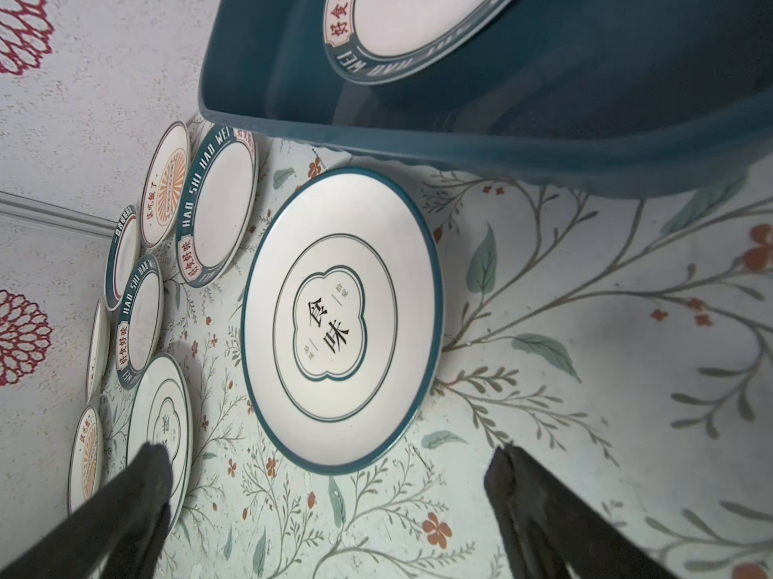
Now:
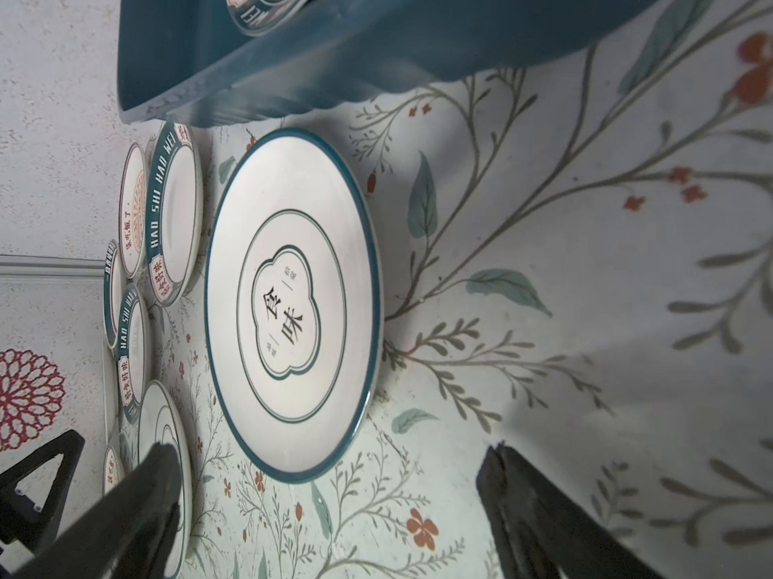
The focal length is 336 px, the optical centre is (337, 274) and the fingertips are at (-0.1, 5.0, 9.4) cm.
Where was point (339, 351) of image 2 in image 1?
[383, 369]
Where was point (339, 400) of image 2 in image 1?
[377, 411]
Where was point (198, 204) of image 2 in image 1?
[250, 203]
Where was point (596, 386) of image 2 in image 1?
[608, 442]
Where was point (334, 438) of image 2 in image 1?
[368, 442]
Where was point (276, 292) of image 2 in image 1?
[323, 303]
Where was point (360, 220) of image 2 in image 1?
[431, 266]
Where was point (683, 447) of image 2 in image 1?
[665, 497]
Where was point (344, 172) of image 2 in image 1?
[421, 223]
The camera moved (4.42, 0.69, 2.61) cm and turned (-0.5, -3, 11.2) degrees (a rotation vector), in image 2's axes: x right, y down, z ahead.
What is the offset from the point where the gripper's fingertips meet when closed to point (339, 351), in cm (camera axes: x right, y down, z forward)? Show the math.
Match in image 1: (383, 369)
Lens distortion: small
Corrected for the turn = (383, 369) rotated by (0.5, 3, -11.2) degrees = (418, 354)
Shift in x = 418 − 339 = 79 px
Pixels from centre = 418 − 337 = 81 px
Depth = (focal length × move right − pixels from centre × move ahead) / shift = (336 × 4.42 − 81 × 2.61) / 79 = (1485.12 − 211.41) / 79 = 1273.71 / 79 = 16.1 cm
Right of the camera ≈ 0.1 cm
Down from the camera ≈ 3.5 cm
From the fingertips = (right, down, depth) − fingertips = (0.1, 3.5, 16.1) − (-0.1, 5.0, 9.4) = (0.2, -1.5, 6.7) cm
Would the fingertips close on that exact spot? no
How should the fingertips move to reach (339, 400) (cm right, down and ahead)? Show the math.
Match in image 1: (377, 411)
Lens distortion: small
Corrected for the turn = (377, 411) rotated by (0.5, 3, -11.2) degrees = (421, 397)
Shift in x = 421 − 339 = 82 px
Pixels from centre = 421 − 337 = 84 px
Depth = (focal length × move right − pixels from centre × move ahead) / shift = (336 × 4.42 − 84 × 2.61) / 82 = (1485.12 − 219.24) / 82 = 1265.88 / 82 = 15.4 cm
Right of the camera ≈ 0.1 cm
Down from the camera ≈ 5.5 cm
From the fingertips = (right, down, depth) − fingertips = (0.1, 5.5, 15.4) − (-0.1, 5.0, 9.4) = (0.2, 0.5, 6.0) cm
Would the fingertips close on that exact spot? no
